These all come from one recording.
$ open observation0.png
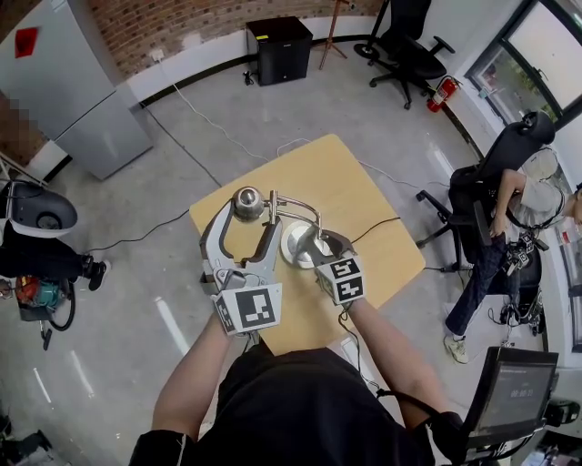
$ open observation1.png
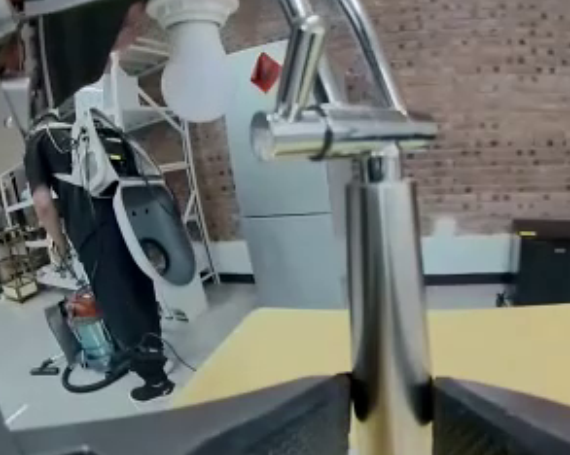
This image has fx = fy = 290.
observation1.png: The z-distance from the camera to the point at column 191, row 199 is 2.4 m.
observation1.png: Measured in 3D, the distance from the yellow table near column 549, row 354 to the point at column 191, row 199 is 2.4 m.
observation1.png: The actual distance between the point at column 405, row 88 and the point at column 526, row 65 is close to 0.8 m.
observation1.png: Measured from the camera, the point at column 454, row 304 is 1.5 m away.
